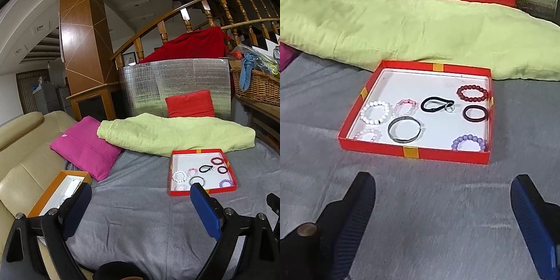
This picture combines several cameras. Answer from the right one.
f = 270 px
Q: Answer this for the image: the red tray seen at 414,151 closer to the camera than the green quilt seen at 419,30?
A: yes
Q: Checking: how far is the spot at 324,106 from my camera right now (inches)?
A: 23in.
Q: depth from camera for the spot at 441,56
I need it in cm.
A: The spot at 441,56 sits about 63cm away.
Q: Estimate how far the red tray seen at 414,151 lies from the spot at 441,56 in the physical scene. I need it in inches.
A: About 11in, straight-line.
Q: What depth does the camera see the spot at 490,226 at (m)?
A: Roughly 0.36m from the viewpoint.
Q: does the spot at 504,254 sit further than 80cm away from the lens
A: no
